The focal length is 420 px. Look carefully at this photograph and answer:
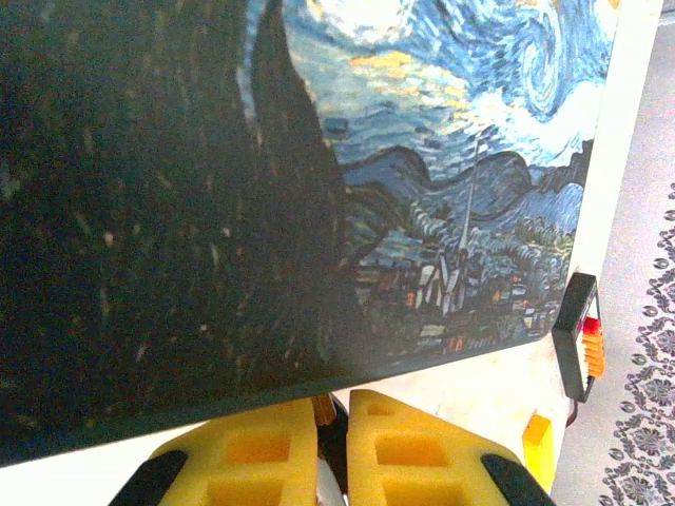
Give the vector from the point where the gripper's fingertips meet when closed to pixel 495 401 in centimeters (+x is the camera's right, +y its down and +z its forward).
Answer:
(12.3, 7.5, 21.7)

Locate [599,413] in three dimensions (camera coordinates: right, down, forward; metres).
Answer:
(0.338, 0.198, 0.516)

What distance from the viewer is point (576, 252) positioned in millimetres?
393

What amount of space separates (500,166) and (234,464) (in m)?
0.07

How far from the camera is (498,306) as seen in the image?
9.6 centimetres

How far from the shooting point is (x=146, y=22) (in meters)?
0.04

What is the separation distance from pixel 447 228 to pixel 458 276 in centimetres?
1.1

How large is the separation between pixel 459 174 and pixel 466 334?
0.04 meters

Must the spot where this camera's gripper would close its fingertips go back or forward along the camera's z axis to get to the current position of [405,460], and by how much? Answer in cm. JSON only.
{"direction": "back", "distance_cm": 2.2}

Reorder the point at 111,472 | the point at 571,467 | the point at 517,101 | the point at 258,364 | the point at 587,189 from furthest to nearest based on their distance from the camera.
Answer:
the point at 571,467 → the point at 587,189 → the point at 111,472 → the point at 517,101 → the point at 258,364

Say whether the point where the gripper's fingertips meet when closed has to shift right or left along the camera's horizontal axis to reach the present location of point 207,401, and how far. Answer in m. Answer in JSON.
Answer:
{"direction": "left", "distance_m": 0.018}

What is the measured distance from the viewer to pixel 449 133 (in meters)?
0.07

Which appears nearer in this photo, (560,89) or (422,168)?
(422,168)

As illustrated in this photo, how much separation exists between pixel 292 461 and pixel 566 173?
9.3cm

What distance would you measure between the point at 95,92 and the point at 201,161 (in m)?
0.01

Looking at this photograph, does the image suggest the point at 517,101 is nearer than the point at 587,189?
Yes

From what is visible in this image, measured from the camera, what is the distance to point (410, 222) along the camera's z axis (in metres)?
0.07

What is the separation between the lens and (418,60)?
0.219ft

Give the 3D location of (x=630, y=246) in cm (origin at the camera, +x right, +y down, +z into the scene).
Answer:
(37.9, -1.3, 51.9)

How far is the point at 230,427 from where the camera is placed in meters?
0.07

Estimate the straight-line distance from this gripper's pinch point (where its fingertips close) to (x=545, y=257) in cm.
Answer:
6.5

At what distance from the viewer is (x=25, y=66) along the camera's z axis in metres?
0.04

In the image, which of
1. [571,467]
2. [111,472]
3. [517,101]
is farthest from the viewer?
[571,467]

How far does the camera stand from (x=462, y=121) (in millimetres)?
76

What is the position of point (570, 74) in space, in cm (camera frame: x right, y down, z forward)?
(5.7, -4.3, 9.8)

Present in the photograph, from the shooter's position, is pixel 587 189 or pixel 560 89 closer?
pixel 560 89

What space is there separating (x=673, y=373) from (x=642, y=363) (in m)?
0.03
